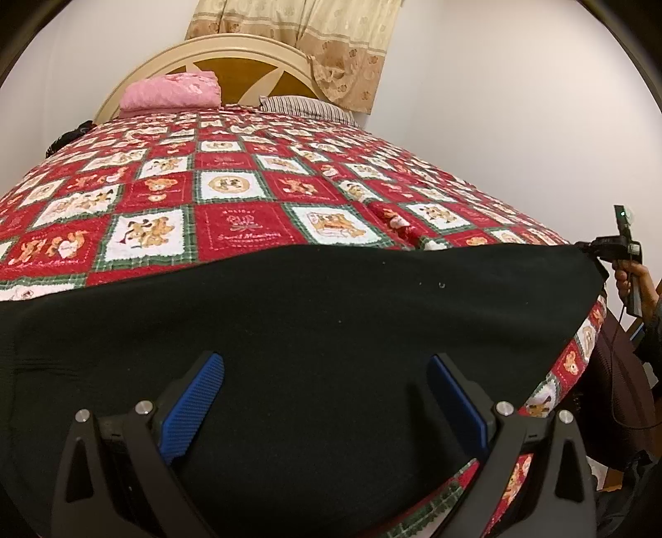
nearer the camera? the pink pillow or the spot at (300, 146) It looks like the spot at (300, 146) is nearer.
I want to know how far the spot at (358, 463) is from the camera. The camera is 8.5 centimetres from the spot at (358, 463).
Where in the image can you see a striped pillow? (302, 106)
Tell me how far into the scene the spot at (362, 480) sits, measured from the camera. It's 7.9 centimetres away.
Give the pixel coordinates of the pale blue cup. I'd need a view that shows the pale blue cup, and this one doesn't.
